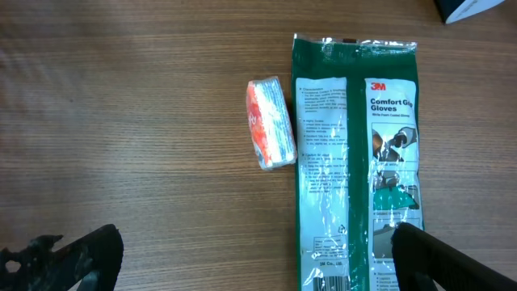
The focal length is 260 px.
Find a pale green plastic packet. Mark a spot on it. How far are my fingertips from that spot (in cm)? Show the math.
Where the fingertips would meet: at (256, 239), depth ≈ 9.5 cm
Pale green plastic packet: at (354, 90), depth ≈ 26.4 cm
Forward = object depth - fingertip depth = 26.4 - 9.5 = 16.9 cm
Right of the fingertips ≈ 9.7 cm
Down from the fingertips ≈ -9.0 cm
Total distance = √(forward² + right² + down²) = √(16.9² + 9.7² + (-9.0)²) = 21.5 cm
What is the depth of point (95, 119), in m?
0.247
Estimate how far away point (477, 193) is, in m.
0.283
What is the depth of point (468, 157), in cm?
28.6
